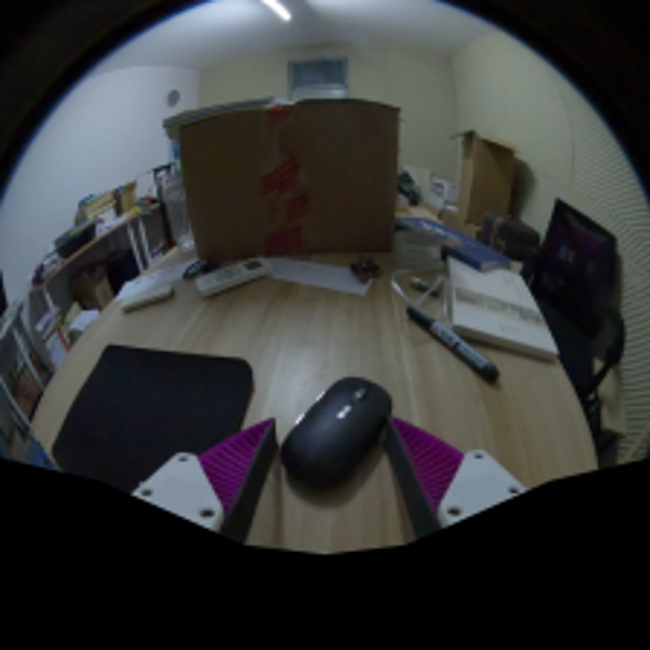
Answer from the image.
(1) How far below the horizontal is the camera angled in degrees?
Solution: Approx. 38 deg.
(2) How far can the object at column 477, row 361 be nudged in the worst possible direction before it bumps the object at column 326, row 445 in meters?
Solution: Approx. 0.114 m.
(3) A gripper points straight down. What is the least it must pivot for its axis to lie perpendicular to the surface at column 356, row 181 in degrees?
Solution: Approx. 89 deg.
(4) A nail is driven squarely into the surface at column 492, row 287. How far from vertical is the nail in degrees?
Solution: Approx. 1 deg.
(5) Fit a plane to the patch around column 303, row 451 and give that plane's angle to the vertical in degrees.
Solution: Approx. 67 deg.
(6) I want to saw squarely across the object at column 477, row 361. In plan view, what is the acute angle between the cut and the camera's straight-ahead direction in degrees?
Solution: Approx. 60 deg.
